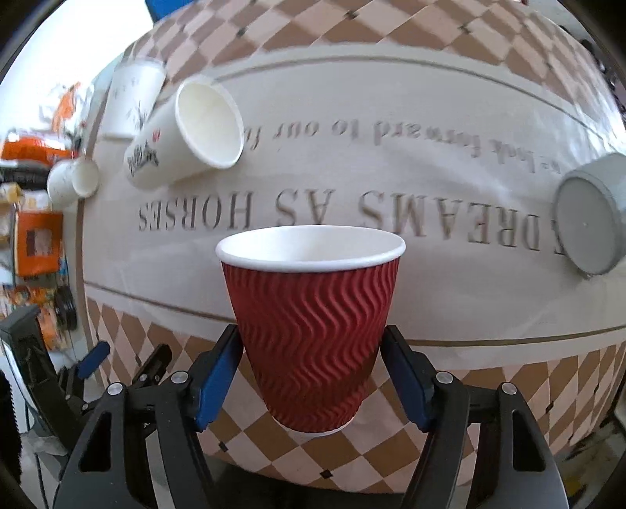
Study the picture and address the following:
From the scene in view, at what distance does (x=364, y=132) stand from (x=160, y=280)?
218mm

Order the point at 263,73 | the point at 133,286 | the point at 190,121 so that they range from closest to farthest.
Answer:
1. the point at 190,121
2. the point at 263,73
3. the point at 133,286

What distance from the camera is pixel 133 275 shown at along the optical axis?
210mm

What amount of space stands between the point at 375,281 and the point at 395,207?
8.6cm

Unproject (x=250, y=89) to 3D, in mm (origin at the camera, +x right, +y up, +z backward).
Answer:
(-52, 152, -163)

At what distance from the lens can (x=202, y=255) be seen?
0.18 m

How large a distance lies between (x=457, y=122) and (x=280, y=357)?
191 mm

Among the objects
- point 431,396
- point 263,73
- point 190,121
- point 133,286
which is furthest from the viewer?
point 133,286

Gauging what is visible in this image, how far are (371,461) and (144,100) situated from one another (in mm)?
439

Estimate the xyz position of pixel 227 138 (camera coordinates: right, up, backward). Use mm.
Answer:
(-64, 98, -159)

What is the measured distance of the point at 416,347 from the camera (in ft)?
0.50

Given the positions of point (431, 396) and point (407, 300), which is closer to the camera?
point (431, 396)

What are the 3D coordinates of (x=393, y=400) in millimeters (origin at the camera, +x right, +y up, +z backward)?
(64, -104, -159)

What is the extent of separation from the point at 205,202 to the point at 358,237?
12.6cm

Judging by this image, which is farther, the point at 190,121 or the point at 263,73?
the point at 263,73

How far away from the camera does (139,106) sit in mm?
168

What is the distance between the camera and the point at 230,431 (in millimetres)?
199

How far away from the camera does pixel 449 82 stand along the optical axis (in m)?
0.13

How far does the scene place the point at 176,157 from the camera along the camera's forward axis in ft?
0.44

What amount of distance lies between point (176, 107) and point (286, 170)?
0.09m

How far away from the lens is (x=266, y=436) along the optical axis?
0.620ft

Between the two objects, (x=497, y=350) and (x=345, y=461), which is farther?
(x=345, y=461)

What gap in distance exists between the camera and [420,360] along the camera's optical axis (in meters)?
0.08
